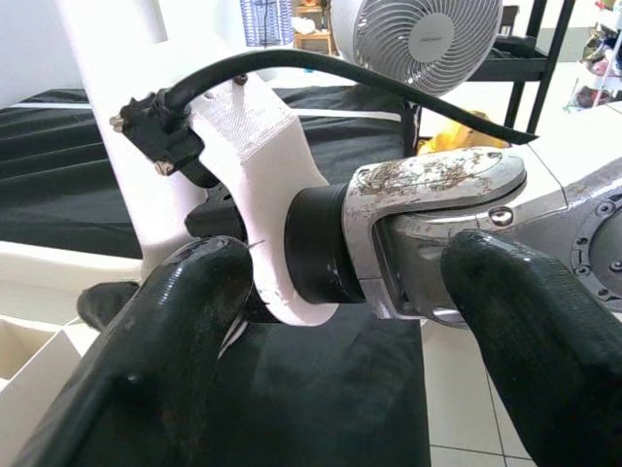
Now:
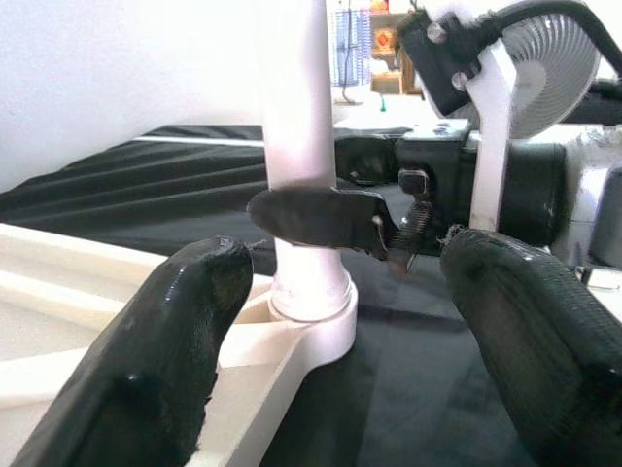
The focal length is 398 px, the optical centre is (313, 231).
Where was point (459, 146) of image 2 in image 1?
moved
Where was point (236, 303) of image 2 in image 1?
on the gripper
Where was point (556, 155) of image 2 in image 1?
moved
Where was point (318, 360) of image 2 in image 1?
hidden
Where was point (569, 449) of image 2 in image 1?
on the gripper
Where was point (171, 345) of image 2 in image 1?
on the gripper
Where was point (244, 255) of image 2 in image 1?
on the gripper
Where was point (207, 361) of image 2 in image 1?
on the gripper
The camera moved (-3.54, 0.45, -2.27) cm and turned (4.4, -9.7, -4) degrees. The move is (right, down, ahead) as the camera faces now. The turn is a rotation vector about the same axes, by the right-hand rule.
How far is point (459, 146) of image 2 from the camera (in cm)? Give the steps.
Match in image 1: it moved, so can't triangulate
Depth by eye ~ 15.6 cm
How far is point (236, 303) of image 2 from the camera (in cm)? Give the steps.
Match in image 1: it moves with the camera, so can't triangulate
Depth by eye ~ 9.1 cm
